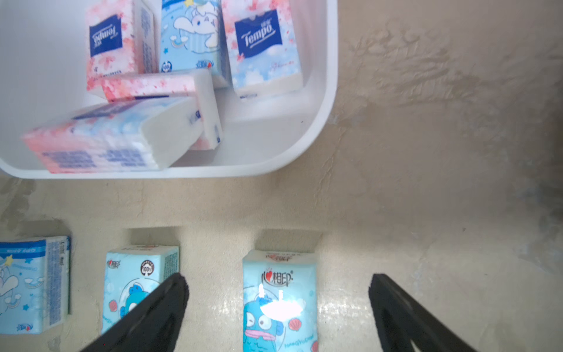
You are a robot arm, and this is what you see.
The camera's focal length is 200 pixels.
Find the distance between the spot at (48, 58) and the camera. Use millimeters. 174 mm
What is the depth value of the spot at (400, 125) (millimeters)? 158 mm
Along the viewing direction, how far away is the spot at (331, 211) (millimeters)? 161 mm
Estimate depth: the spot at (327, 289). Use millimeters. 158 mm
